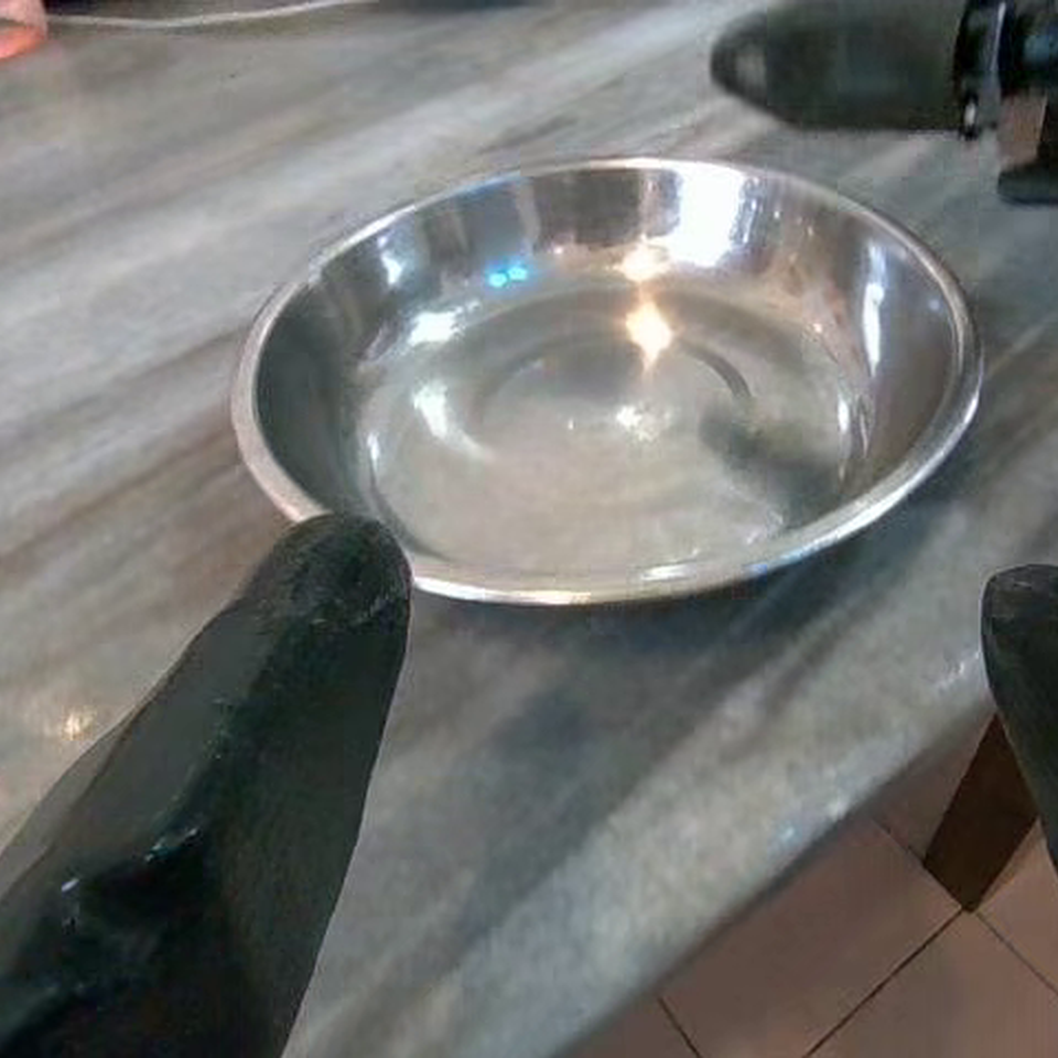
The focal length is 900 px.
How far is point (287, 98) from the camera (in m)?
0.353
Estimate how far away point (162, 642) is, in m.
0.173
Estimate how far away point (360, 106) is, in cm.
34.2
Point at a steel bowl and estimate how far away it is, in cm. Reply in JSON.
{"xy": [605, 380], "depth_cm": 21.9}
